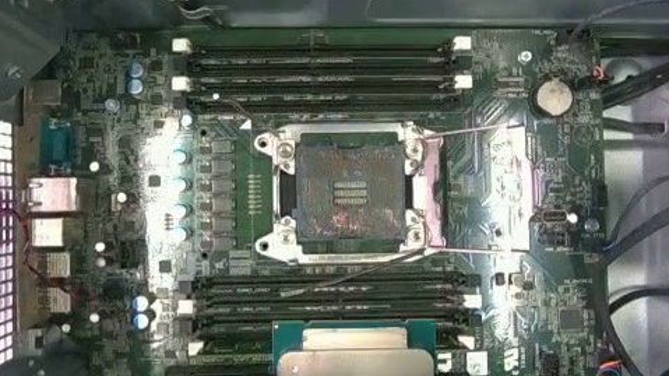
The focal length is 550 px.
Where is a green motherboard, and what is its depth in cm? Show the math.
Pixel: (384, 174)
Edges: (35, 241), (604, 241)
Apparent size = 604 − 35 = 569 px
Physical size ≈ 29.8 cm
Depth = focal length × physical size / apparent size = 550 × 29.8 / 569 = 28.8 cm
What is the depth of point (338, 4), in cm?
27.7
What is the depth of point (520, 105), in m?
0.31
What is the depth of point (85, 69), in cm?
30.3
